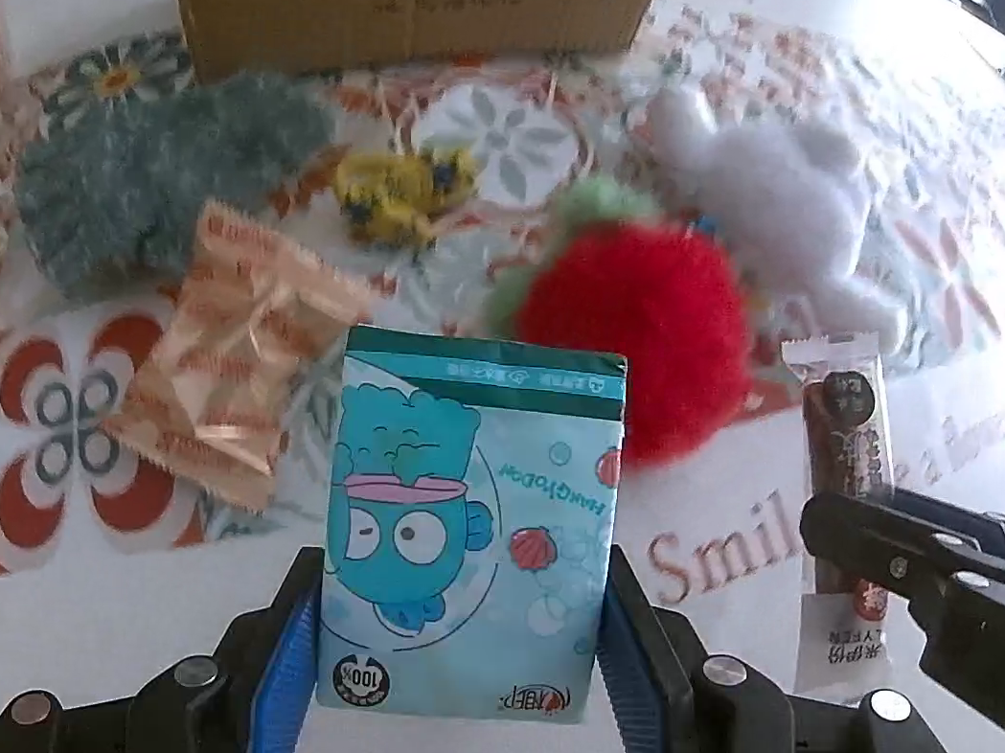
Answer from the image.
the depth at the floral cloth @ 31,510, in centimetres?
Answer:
16.8 cm.
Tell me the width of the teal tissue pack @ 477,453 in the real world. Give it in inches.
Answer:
2.0 in.
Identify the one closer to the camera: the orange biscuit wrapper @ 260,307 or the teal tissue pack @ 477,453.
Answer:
The teal tissue pack.
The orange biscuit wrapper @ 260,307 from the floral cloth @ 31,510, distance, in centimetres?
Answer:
11.4 cm.
